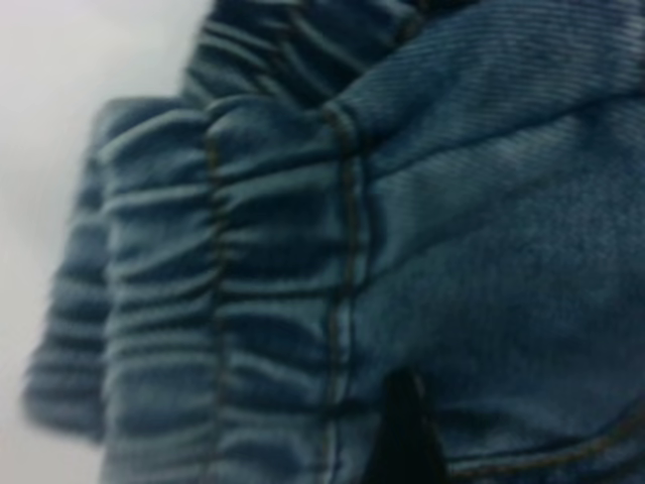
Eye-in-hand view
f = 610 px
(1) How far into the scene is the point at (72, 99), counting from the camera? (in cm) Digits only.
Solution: 18.7
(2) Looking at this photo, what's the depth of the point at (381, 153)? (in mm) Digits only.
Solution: 147
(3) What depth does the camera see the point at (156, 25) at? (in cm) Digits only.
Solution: 17.3
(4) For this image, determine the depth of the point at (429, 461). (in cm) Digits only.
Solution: 9.1
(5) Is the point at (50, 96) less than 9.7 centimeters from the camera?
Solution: no
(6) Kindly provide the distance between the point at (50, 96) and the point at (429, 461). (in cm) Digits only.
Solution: 15.9
